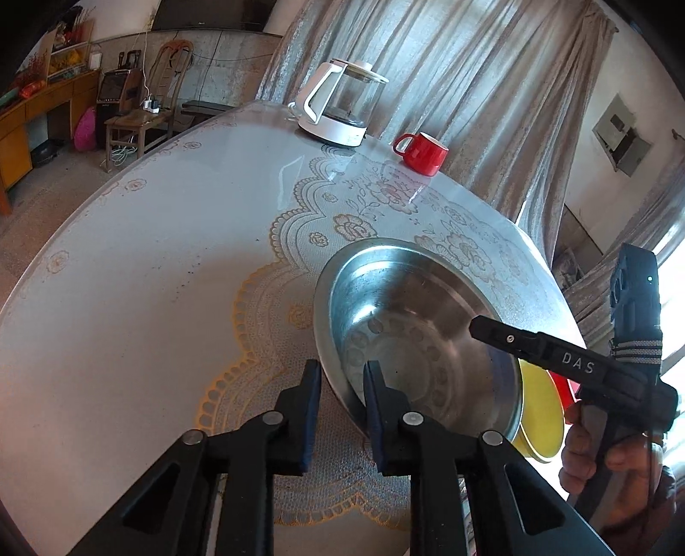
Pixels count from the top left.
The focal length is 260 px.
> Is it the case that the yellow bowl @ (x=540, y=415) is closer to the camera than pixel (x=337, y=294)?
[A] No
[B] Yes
[A]
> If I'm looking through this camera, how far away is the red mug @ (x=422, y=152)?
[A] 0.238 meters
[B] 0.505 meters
[B]
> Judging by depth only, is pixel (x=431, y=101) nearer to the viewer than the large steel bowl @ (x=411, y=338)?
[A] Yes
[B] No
[B]
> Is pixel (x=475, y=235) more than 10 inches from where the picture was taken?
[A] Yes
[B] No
[A]
